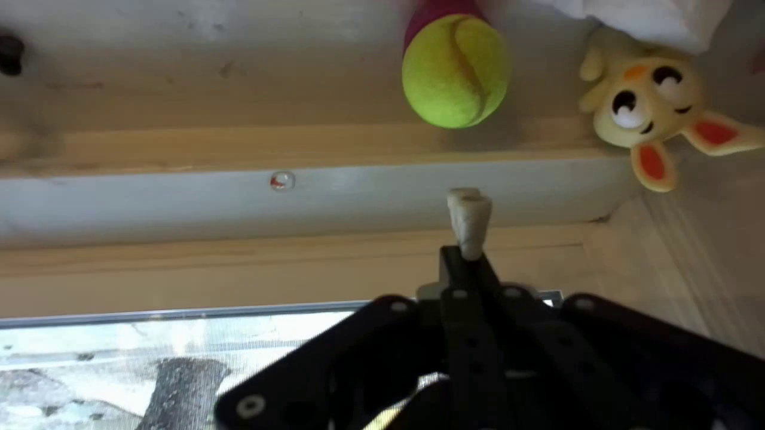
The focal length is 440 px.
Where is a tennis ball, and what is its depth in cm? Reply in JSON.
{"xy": [456, 72], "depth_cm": 23.9}
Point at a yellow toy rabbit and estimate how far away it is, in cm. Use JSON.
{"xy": [648, 100], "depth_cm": 25.3}
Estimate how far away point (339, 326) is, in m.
0.112
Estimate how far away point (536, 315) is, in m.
0.116
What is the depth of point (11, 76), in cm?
29.0
